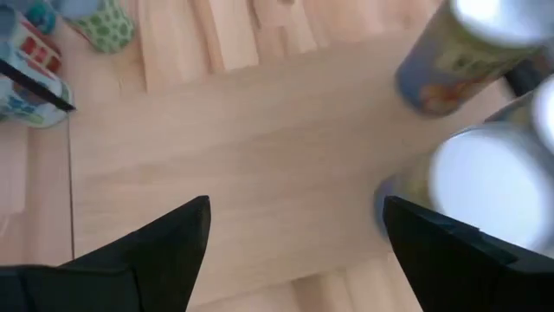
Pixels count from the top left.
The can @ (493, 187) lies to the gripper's right.
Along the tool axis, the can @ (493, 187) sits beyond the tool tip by 3.0 cm.
